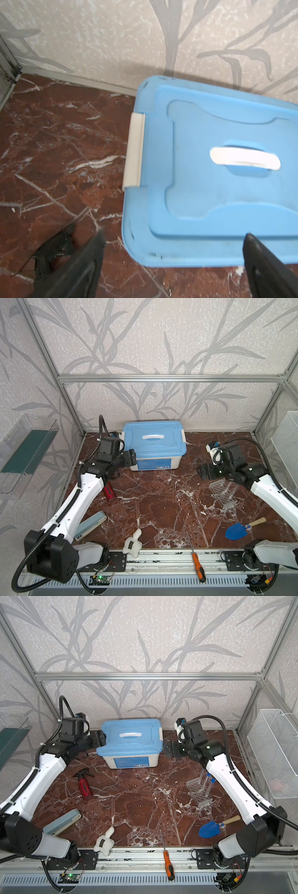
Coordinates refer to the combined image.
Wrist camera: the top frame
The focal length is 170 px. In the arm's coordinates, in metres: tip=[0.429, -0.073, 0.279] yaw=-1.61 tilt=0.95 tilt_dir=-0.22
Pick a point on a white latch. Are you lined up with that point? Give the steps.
White latch: pixel (134, 152)
Where the gripper would land, going straight down: (150, 242)
Offset right in the picture: about -0.024 m
Offset up in the picture: about 0.091 m
Picture right, in the arm's axes = (cos(yaw), sin(yaw)) = (cos(-1.61), sin(-1.61)) = (-0.039, -0.999)
Picture up, in the arm's axes = (-sin(yaw), cos(yaw)) = (0.999, -0.039)
Move = offset right * picture right + offset up * picture up = -0.024 * (-0.039, -0.999) + 0.091 * (0.999, -0.039) = (0.092, 0.020) m
Goal = tip + move = (0.429, -0.073) + (0.092, 0.020) = (0.521, -0.053) m
Distance to move = sqrt(0.092^2 + 0.020^2) = 0.094 m
Lined up (within 0.02 m)? 0.094 >= 0.02, so no
